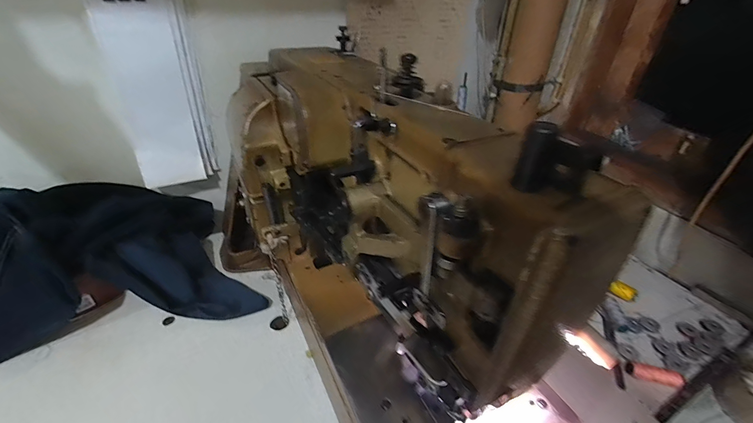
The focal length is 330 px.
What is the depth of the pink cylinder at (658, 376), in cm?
42.3
